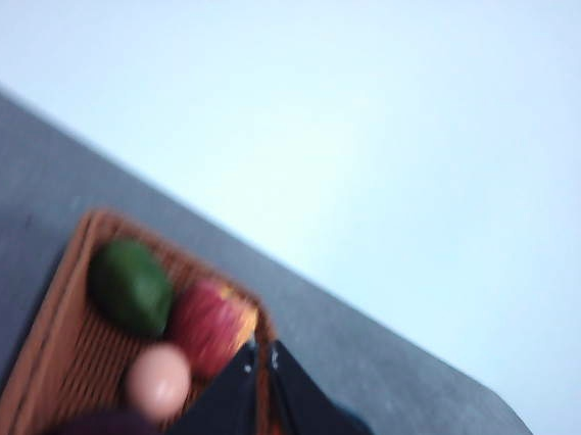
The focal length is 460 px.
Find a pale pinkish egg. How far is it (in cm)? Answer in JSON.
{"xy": [158, 379], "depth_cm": 30.4}
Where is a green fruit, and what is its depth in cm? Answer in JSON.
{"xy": [130, 287], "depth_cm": 35.9}
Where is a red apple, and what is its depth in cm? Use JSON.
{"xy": [205, 325], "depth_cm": 36.4}
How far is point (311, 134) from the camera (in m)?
0.733
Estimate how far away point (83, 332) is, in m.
0.346
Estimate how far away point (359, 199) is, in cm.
80.4
